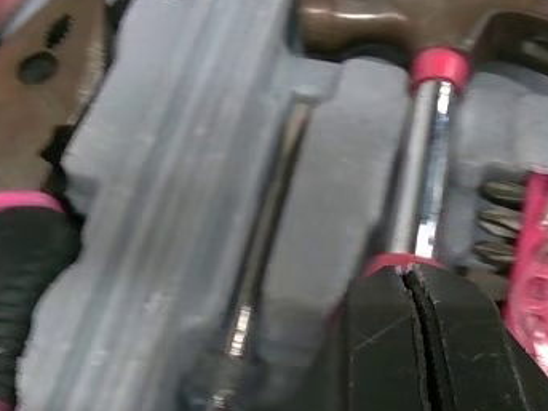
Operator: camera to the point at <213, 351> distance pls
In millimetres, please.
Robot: 116 mm
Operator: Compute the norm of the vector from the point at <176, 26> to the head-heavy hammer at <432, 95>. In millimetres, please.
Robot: 61 mm
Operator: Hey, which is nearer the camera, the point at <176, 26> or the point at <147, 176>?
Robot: the point at <147, 176>
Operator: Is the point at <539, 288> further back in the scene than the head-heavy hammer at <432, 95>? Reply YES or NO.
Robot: NO
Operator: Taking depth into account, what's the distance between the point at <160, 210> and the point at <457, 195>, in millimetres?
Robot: 61 mm
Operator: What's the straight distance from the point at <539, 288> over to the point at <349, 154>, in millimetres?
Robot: 47 mm
